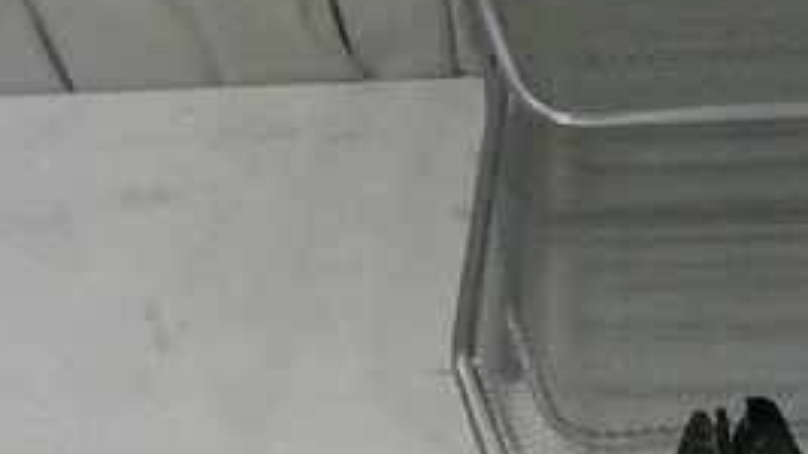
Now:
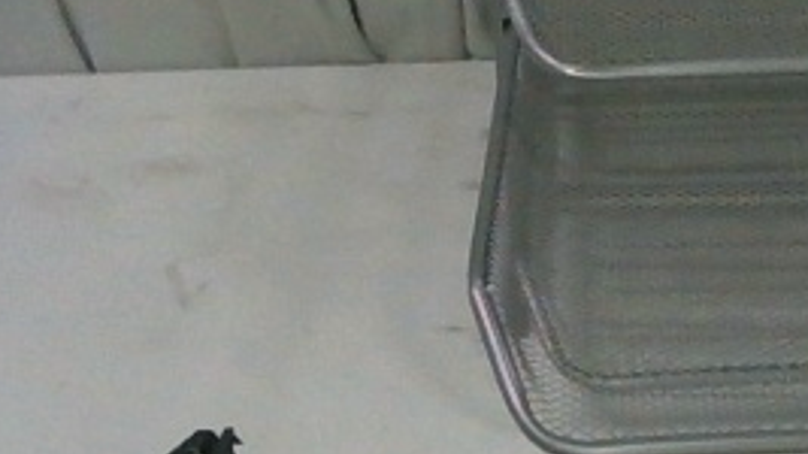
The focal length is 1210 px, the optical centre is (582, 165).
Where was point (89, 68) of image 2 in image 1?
[67, 88]
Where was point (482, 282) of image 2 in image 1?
[468, 355]
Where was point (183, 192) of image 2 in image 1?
[162, 223]
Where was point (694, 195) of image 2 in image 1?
[694, 224]
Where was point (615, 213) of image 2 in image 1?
[612, 244]
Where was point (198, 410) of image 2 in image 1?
out of view
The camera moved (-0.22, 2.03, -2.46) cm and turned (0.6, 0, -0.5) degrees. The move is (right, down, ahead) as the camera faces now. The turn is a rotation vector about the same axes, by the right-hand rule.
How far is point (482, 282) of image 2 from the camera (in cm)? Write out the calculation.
In image 1: (468, 355)
Lens distortion: small
Without the rotation = (468, 355) rotated by (-0.6, 0, 0.5) degrees = (466, 367)
Shift in y = 367 - 282 = 85 px
Pixels from centre = 367 - 165 = 202 px
Depth = (focal length × move down - pixels from centre × move ahead) / shift = (1210 × 2.03 - 202 × (-2.46)) / 85 = (2456.3 - (-496.92)) / 85 = 2953.22 / 85 = 34.7 cm
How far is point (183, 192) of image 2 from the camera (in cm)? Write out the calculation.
In image 1: (162, 223)
Lens distortion: small
Without the rotation = (162, 223) rotated by (-0.6, 0, 0.5) degrees = (161, 232)
Shift in y = 232 - 192 = 40 px
Pixels from centre = 232 - 165 = 67 px
Depth = (focal length × move down - pixels from centre × move ahead) / shift = (1210 × 2.03 - 67 × (-2.46)) / 40 = (2456.3 - (-164.82)) / 40 = 2621.12 / 40 = 65.5 cm
